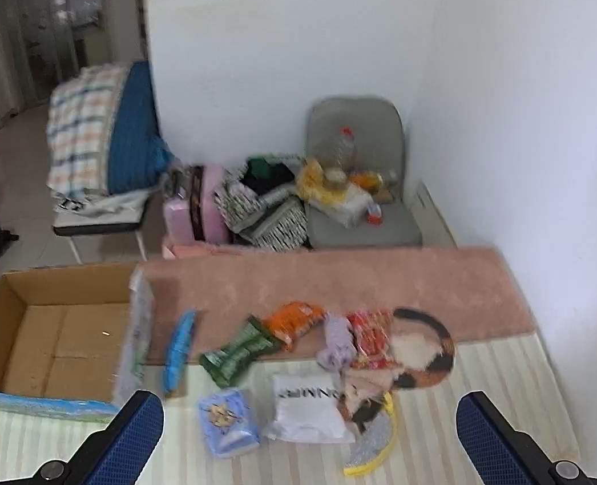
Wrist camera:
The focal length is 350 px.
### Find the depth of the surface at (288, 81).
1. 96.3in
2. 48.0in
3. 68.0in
2

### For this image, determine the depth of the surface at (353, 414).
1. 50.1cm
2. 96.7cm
1

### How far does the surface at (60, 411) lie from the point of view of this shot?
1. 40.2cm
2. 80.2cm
1

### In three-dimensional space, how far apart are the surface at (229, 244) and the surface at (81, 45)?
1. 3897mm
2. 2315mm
1

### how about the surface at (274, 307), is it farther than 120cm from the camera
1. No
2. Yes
1

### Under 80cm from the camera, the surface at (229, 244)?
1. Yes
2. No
2

